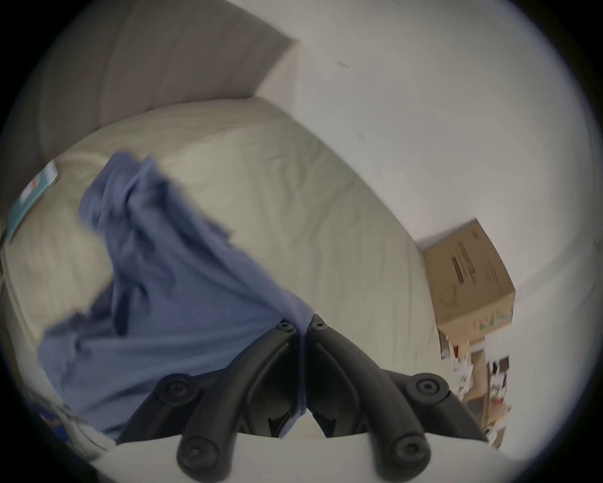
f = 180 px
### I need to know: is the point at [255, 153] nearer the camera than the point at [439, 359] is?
yes

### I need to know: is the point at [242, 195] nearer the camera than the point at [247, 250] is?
no

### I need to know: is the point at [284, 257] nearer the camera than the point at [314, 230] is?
yes

